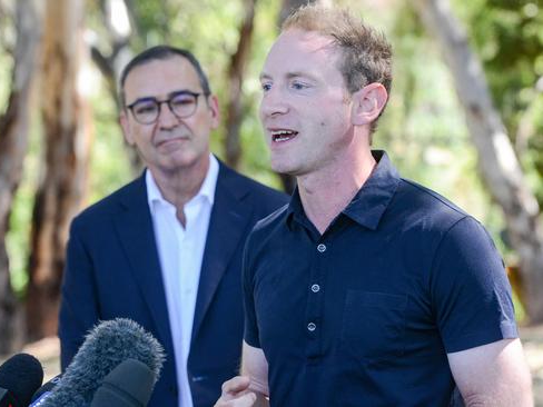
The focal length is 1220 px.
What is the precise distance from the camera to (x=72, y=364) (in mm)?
2238

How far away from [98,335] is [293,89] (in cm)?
82

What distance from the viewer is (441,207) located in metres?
2.71

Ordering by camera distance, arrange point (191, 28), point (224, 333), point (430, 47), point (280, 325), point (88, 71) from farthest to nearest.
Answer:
point (430, 47), point (191, 28), point (88, 71), point (224, 333), point (280, 325)

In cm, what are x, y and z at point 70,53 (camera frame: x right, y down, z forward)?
(-261, -194, 1577)

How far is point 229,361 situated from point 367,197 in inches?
58.5

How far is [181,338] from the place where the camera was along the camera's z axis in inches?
165

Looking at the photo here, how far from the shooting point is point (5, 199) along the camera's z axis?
1584 centimetres

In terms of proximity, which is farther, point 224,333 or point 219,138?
point 219,138

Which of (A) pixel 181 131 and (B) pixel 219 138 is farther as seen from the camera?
(B) pixel 219 138

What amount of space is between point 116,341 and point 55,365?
11295 mm

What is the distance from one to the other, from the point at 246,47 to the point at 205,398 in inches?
595

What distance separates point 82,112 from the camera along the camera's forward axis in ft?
52.7

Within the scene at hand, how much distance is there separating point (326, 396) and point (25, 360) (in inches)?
26.9

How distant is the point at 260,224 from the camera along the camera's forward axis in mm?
3092

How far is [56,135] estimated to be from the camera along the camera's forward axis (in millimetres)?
16106

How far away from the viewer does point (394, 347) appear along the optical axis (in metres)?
2.64

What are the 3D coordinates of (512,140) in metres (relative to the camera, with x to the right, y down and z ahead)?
(4.39, -1.15, 22.35)

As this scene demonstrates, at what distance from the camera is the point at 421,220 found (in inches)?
106

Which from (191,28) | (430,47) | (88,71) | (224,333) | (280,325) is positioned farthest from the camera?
(430,47)

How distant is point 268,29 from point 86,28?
37.2 feet

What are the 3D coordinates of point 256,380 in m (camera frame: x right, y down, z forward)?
(-0.04, 0.43, 2.98)

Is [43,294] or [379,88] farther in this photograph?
[43,294]
